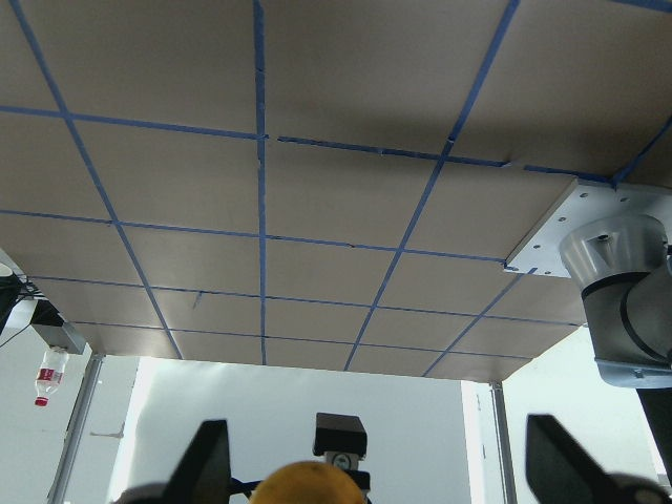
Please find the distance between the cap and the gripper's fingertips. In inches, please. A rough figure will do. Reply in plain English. The gap between the jaw tips and the cap is about 4 inches.
